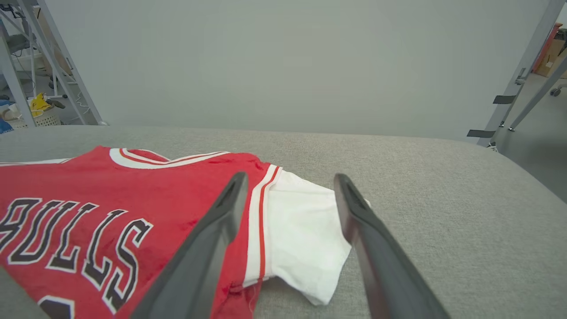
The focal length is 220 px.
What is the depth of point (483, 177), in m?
0.286
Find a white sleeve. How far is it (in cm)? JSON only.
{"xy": [308, 250], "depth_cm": 18.4}
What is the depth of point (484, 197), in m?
0.253
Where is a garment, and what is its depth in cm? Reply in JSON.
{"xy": [117, 200], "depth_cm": 19.9}
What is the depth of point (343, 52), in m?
0.491
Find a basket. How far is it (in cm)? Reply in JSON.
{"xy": [48, 118], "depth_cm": 114.6}
